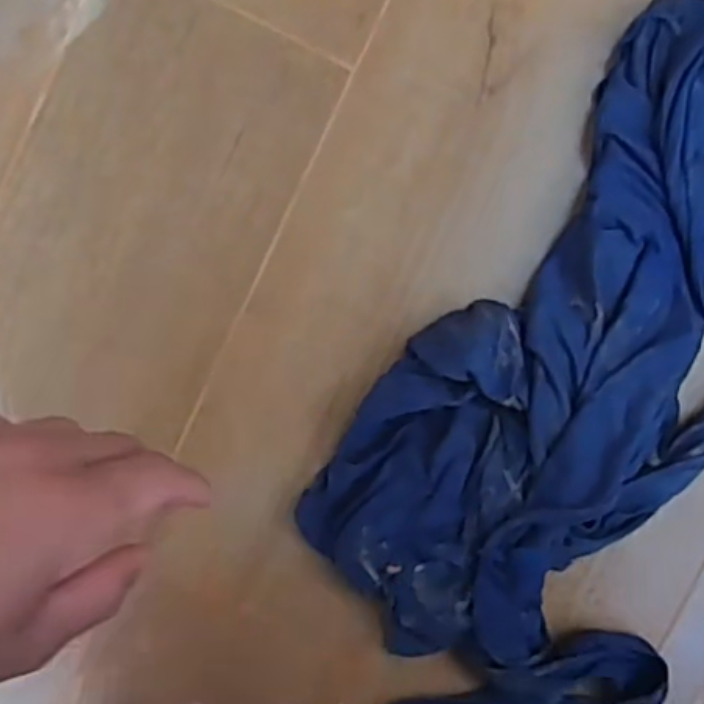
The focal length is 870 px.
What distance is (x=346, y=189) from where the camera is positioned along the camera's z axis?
0.489m

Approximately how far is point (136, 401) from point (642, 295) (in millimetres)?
285

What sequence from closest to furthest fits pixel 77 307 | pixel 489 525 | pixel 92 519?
1. pixel 92 519
2. pixel 489 525
3. pixel 77 307

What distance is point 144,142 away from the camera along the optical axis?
1.640 ft

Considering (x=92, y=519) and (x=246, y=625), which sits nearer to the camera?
(x=92, y=519)

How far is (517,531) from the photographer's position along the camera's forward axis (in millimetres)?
444

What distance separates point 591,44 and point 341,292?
19.0 centimetres

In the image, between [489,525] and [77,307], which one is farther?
[77,307]

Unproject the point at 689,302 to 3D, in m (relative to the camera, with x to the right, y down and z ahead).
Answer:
(0.182, -0.026, 0.469)

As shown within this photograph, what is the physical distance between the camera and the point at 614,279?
456 mm

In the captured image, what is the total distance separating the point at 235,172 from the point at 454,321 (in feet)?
0.489

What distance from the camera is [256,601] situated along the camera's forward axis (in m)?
0.491

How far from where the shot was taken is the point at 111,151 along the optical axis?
50.2cm

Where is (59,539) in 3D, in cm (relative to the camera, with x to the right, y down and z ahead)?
(-9.1, 5.9, 27.1)

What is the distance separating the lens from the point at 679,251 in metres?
0.461

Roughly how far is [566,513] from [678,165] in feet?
0.617

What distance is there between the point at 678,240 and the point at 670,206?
1.8 cm

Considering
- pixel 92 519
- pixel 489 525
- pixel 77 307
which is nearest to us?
pixel 92 519

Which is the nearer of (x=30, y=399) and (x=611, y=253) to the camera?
(x=611, y=253)

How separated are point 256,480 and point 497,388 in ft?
0.487

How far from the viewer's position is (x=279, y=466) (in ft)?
1.618

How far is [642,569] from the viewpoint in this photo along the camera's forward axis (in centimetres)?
48.4

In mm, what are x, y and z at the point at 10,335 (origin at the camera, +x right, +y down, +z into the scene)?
(-193, -8, 504)
